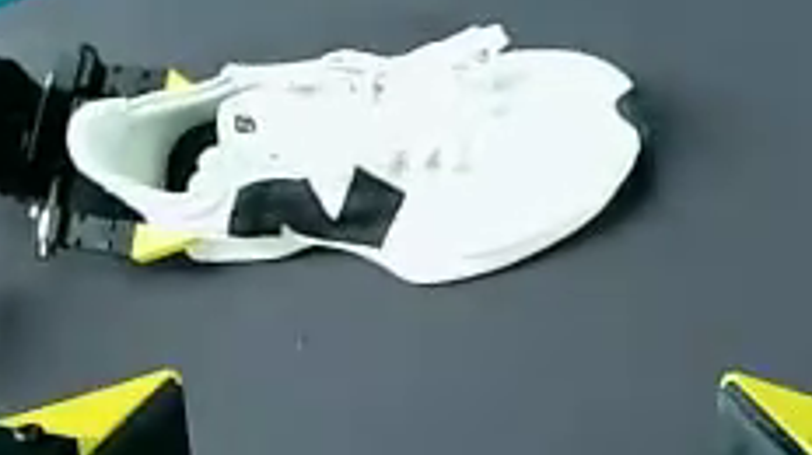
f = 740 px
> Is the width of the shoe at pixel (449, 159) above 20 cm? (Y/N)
N.
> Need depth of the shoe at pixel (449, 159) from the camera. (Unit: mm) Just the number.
329
